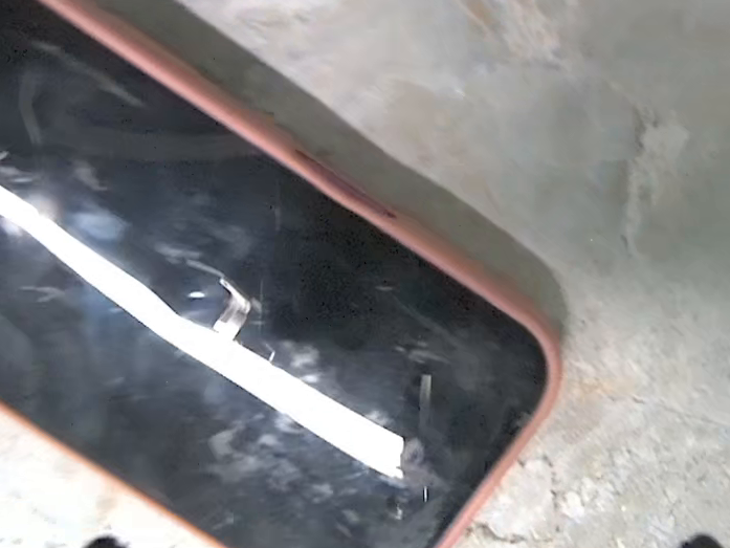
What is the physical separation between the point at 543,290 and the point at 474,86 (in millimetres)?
39

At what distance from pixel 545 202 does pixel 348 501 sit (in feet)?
0.219

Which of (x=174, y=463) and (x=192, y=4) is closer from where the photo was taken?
(x=192, y=4)

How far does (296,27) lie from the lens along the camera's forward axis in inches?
4.96

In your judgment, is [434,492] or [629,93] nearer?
[629,93]

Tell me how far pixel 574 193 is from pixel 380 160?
0.036m

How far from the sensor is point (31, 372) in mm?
145

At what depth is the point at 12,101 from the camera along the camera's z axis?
0.417 ft

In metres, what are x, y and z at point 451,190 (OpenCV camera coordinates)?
(0.017, -0.015, 0.132)

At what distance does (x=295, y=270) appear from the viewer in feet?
0.431

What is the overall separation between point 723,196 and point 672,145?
13 mm

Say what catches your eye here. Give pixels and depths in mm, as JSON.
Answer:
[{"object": "screen", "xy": [144, 255], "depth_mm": 134}]

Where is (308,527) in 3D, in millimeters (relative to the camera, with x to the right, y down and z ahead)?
(-11, 46, 149)

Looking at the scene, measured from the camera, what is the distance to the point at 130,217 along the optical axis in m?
0.132

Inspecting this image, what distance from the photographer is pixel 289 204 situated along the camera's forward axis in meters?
0.127

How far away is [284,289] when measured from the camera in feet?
0.436

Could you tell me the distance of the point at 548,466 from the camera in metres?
0.148
